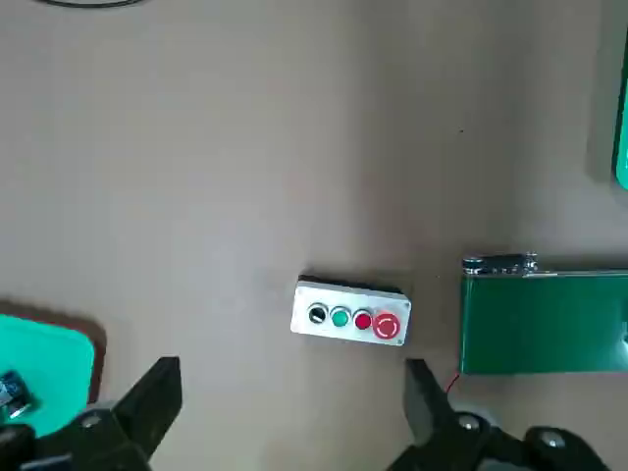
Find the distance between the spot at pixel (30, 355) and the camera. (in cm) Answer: approximately 62.4 cm
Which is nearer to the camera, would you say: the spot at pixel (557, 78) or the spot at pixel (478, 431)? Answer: the spot at pixel (478, 431)
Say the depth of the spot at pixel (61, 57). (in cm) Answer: approximately 55.9 cm
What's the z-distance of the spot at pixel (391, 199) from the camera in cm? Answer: approximately 59.7 cm
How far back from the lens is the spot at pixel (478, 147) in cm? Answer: approximately 58.5 cm
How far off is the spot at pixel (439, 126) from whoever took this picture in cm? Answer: approximately 57.9 cm
